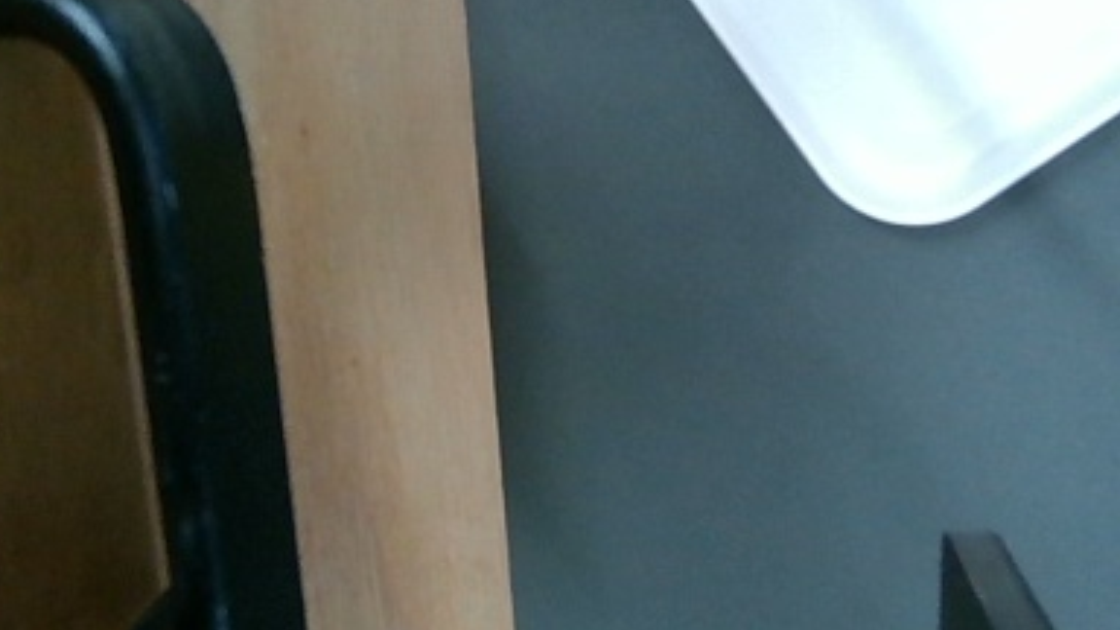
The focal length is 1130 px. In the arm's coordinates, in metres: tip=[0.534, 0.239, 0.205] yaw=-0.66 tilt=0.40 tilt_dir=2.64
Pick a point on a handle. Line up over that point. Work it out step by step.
Handle: pixel (176, 342)
Spot straight below the gripper: (911, 213)
Error right in the picture ≈ -0.020 m
Error up in the picture ≈ 0.044 m, after correcting for the viewing angle (in raw pixels, the point is below the landing spot)
Picture right, in the arm's axes = (cos(yaw), sin(yaw)) = (cos(-0.66), sin(-0.66)) = (0.790, -0.613)
Picture up, in the arm's axes = (-sin(yaw), cos(yaw)) = (0.613, 0.790)
Move = error right × picture right + error up × picture up = -0.020 × (0.790, -0.613) + 0.044 × (0.613, 0.790) = (0.011, 0.047) m
Goal = tip + move = (0.534, 0.239) + (0.011, 0.047) = (0.545, 0.286) m
Length of the move = √(0.011² + 0.047²) = 0.048 m
Lined up to begin with (within 0.02 m)? 0.048 ≥ 0.02, so no
